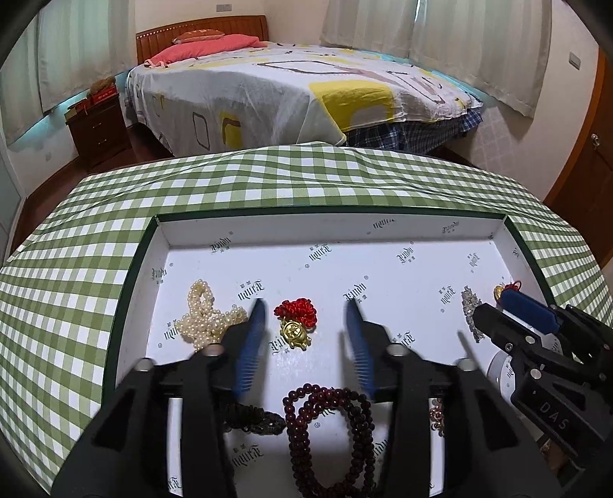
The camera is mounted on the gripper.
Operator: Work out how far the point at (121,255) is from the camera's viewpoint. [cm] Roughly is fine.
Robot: ~17 centimeters
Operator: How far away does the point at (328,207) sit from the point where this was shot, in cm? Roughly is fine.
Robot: ~17 centimeters
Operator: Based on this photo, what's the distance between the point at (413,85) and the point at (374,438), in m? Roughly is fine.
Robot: ~0.92 meters
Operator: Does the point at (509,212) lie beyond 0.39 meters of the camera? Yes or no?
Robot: no
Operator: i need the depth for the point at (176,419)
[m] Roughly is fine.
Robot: ~0.10 meters
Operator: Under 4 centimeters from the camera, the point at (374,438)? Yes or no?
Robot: no
